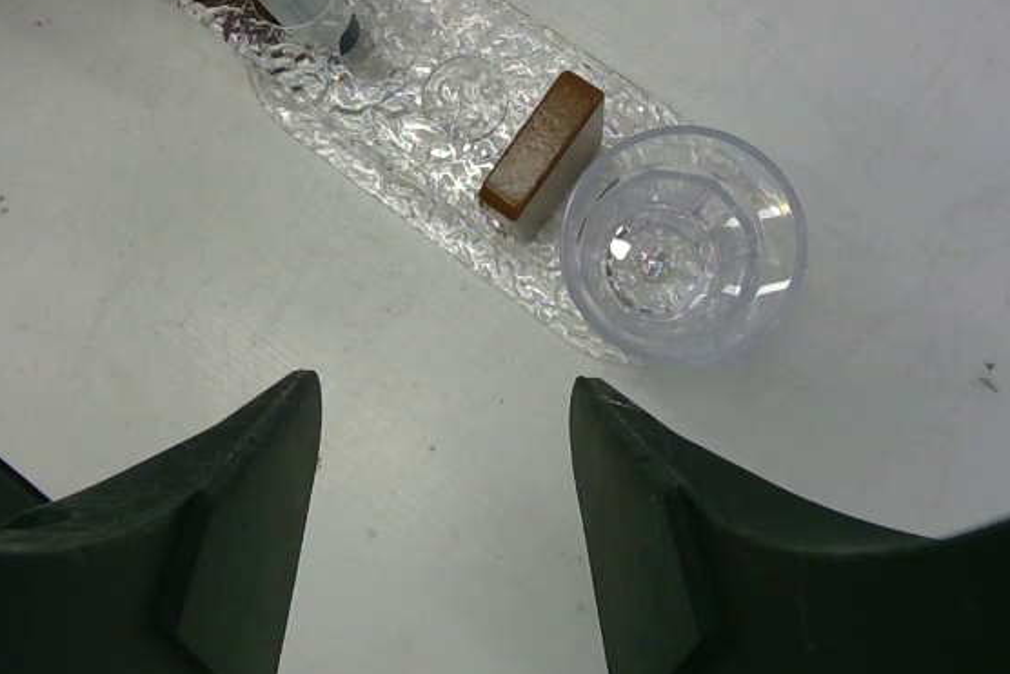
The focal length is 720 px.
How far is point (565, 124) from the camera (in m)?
0.267
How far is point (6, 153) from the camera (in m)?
0.403
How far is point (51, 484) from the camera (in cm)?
38.8
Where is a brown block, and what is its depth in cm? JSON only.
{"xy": [554, 146], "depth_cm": 26.7}
